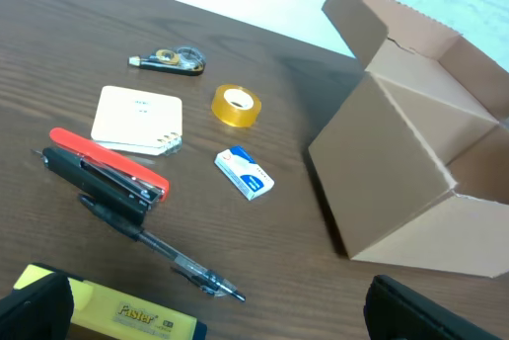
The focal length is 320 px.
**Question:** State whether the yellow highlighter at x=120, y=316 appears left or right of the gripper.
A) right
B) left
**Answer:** B

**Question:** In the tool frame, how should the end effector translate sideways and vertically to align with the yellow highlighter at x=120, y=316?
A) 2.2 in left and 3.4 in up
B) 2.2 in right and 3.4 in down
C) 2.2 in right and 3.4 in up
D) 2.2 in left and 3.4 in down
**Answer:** D

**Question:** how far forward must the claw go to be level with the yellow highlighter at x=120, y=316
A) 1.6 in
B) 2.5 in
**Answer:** B

